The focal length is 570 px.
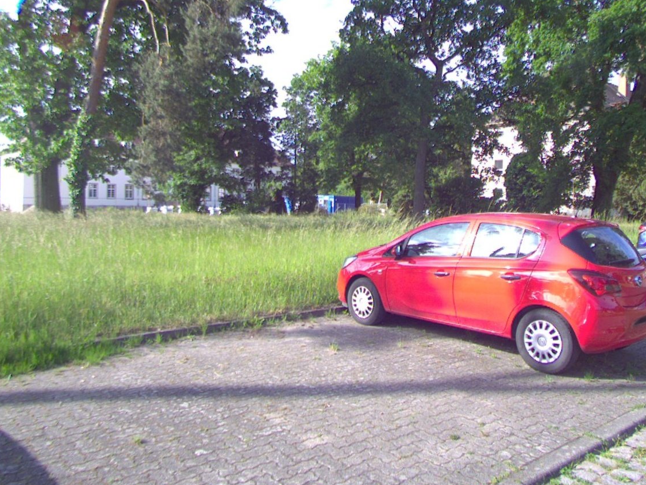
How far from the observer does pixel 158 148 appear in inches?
856

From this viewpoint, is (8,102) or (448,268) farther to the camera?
(8,102)

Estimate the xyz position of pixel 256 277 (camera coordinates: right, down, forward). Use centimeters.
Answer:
(-96, 47, 821)

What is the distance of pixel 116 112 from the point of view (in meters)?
25.1

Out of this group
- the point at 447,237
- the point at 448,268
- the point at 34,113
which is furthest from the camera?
the point at 34,113

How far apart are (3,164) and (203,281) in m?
21.6

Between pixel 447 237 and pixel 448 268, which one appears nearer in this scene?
pixel 448 268

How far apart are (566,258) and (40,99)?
2611 centimetres

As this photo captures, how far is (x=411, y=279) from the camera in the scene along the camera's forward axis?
22.3 feet

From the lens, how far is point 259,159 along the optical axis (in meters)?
52.4

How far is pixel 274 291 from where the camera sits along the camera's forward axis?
800 centimetres

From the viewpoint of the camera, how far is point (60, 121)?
27359 millimetres

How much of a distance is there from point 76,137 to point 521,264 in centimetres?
2215

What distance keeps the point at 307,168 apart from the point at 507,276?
4896 centimetres

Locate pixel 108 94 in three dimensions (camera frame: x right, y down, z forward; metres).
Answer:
(-9.71, -6.44, 25.63)

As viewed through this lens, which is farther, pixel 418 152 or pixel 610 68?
pixel 610 68

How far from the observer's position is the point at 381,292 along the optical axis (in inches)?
281

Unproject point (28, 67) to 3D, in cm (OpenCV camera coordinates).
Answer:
(-1250, -716, 2398)

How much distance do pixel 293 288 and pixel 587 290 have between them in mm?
4086

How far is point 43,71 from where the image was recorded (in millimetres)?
26804

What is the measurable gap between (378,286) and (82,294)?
3513mm

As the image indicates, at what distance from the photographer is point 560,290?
5.43 metres

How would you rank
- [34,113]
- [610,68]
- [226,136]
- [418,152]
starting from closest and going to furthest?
[34,113] < [418,152] < [610,68] < [226,136]
